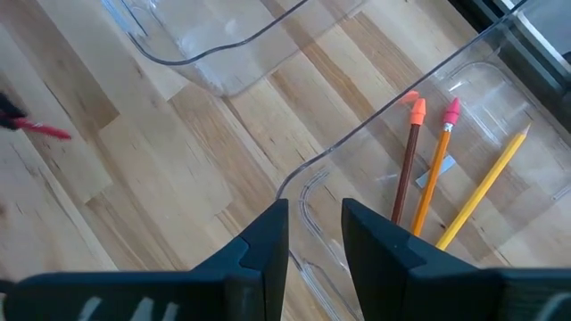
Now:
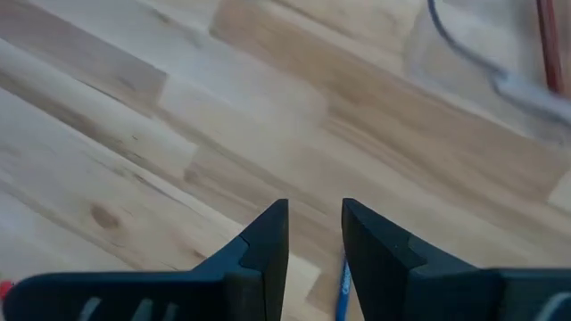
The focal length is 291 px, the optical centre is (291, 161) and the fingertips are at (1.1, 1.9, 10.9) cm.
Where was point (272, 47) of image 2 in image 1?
[210, 137]
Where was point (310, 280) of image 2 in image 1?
out of view
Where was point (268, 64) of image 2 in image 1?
[200, 148]
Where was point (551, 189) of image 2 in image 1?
out of view
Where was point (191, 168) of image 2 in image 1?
[97, 197]
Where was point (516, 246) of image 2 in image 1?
out of view
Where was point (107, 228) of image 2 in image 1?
out of view
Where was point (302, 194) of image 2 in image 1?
[175, 258]
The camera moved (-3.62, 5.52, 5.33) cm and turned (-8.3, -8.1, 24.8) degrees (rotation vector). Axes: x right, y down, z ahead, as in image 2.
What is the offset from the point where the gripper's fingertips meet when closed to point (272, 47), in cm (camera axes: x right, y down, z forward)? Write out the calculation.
In image 1: (210, 137)
Lens distortion: small
With the camera's turn undone = (210, 137) rotated by (8.3, 8.1, -24.8) degrees = (240, 124)
Parallax in y = 124 - 47 = 77 px
Pixels from centre = 124 - 161 = -37 px
Depth = (focal length * move down - pixels from centre * move ahead) / parallax = (291 * 5.52 - (-37) * 5.33) / 77 = (1606.32 - (-197.21)) / 77 = 1803.53 / 77 = 23.4 cm
Right of the camera = (x - centre x) * depth / focal length = (272 - 291) * 23.4 / 291 = -1.5 cm
Down from the camera = (y - centre y) * depth / focal length = (47 - 161) * 23.4 / 291 = -9.2 cm
From the fingertips = (right, down, depth) - fingertips = (-1.5, -9.2, 23.4) - (1.1, 1.9, 10.9) = (-2.6, -11.1, 12.5) cm
Between the fingers? no
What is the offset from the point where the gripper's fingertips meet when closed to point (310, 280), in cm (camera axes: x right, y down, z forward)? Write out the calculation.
In image 1: out of view, so can't triangulate
Estimated depth: about 24.7 cm
Right of the camera = (x - centre x) * depth / focal length = (310 - 291) * 24.7 / 291 = 1.6 cm
Down from the camera = (y - centre y) * depth / focal length = (280 - 161) * 24.7 / 291 = 10.1 cm
From the fingertips = (right, down, depth) - fingertips = (1.6, 10.1, 24.7) - (1.1, 1.9, 10.9) = (0.5, 8.2, 13.8) cm
Between the fingers? no
